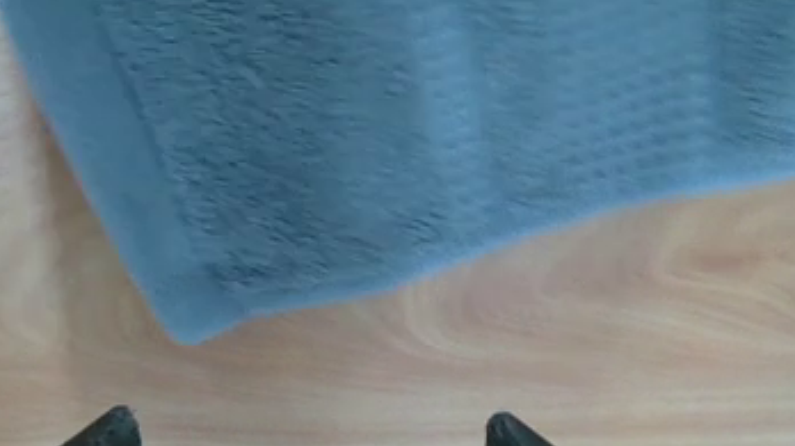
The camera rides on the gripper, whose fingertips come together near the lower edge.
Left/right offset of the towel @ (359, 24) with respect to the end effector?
Right: 8 mm
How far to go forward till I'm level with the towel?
About 52 mm
